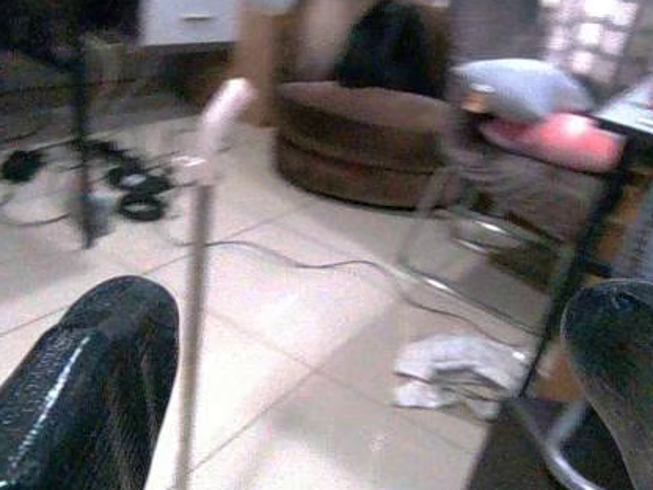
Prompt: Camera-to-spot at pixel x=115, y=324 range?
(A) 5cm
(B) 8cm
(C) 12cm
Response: B

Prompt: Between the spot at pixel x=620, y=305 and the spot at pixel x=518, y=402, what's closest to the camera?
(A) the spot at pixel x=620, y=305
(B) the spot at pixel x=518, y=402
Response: A

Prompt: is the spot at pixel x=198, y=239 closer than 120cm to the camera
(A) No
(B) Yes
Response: B

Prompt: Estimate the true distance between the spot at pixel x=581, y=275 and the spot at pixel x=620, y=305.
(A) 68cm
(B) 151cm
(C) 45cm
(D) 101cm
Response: D

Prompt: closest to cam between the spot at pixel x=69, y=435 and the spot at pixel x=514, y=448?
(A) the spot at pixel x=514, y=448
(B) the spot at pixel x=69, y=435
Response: B

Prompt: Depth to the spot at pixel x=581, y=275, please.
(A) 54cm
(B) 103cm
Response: B

